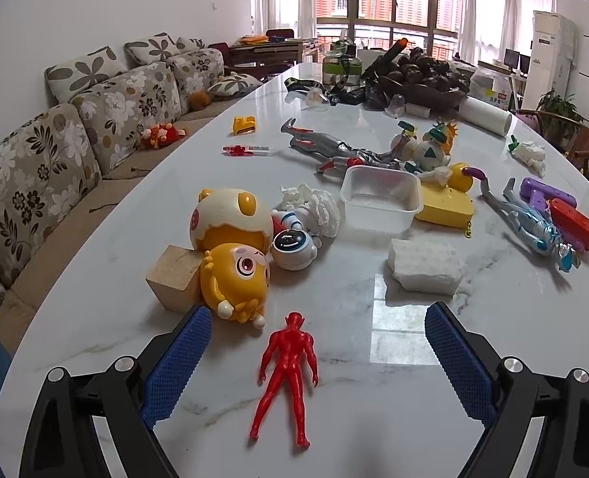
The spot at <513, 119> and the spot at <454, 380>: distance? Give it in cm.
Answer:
Approximately 81.4 cm.
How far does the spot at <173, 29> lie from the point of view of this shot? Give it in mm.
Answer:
Approximately 1645 mm.
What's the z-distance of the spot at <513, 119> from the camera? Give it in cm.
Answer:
Approximately 54.9 cm.
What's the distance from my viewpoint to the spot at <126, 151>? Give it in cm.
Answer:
Approximately 129.4 cm.
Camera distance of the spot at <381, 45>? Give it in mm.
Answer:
Approximately 3490 mm.
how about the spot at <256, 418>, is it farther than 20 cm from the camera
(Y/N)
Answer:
N.
